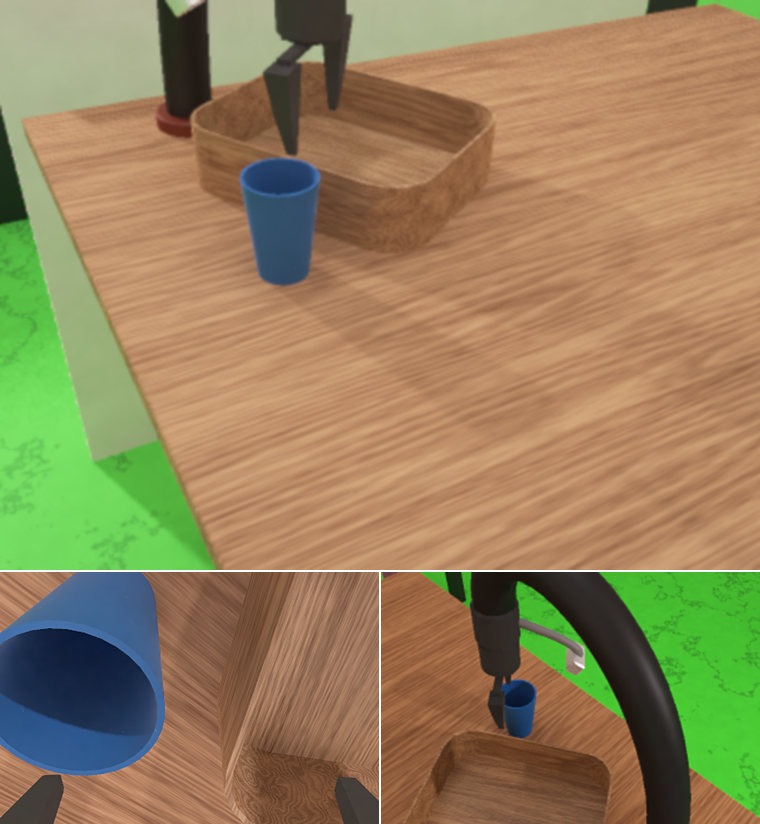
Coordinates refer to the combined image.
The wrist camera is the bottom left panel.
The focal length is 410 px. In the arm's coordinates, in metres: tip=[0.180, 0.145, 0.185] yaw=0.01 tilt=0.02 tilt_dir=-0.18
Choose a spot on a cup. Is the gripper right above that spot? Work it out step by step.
Cup: at (76, 675)
Spot straight below the gripper: (195, 623)
Error right in the image ≈ -0.065 m
Error up in the image ≈ -0.009 m
Image right, in the arm's axes = (cos(yaw), sin(yaw)) = (cos(0.01), sin(0.01)) = (1.000, 0.010)
Image up, in the arm's axes = (-sin(yaw), cos(yaw)) = (-0.010, 1.000)
Move = error right · image right + error up · image up = -0.065 · (1.000, 0.010) + (-0.009) · (-0.010, 1.000) = (-0.065, -0.010) m
Target = tip + move = (0.180, 0.145) + (-0.065, -0.010) = (0.115, 0.135) m
Distance to move = √((-0.065)² + (-0.010)²) = 0.066 m
Lined up (within 0.02 m)? 0.066 ≥ 0.02, so no
